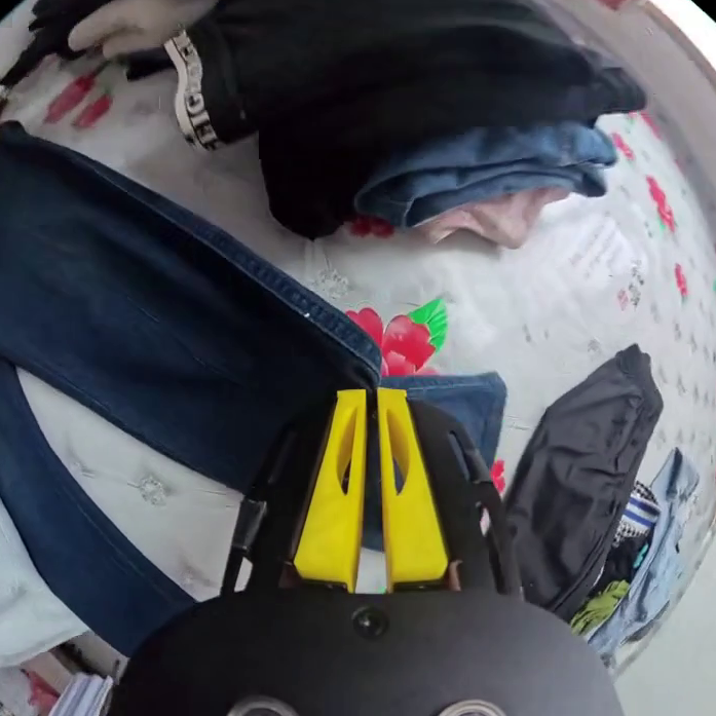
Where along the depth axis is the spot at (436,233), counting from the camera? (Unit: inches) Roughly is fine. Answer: 9
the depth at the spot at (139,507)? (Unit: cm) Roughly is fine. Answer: 21
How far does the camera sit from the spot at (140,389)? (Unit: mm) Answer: 215
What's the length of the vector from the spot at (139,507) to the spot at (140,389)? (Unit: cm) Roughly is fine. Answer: 12
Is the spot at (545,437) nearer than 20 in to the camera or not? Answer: Yes.
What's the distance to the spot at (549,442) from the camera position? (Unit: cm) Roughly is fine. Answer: 27
